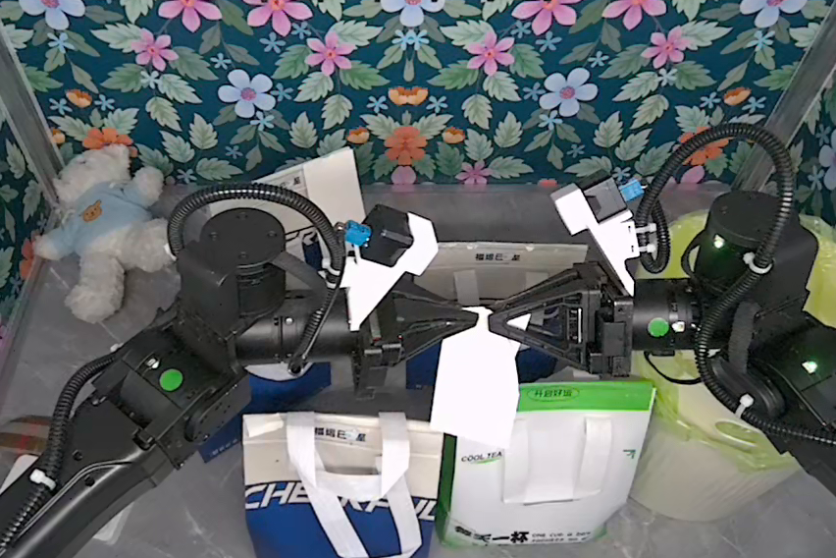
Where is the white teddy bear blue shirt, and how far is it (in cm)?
(104, 219), 106.4 cm
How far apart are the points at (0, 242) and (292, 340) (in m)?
0.773
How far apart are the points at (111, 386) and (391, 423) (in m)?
0.291
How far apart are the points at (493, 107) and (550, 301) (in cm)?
65.7
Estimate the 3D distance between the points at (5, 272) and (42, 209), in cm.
15.2
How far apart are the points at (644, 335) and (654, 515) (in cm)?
44.7
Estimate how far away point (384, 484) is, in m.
0.642
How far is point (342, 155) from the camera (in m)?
0.903
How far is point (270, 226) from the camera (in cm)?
48.6
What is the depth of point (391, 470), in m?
0.650
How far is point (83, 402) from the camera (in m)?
0.474
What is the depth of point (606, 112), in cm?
115.0
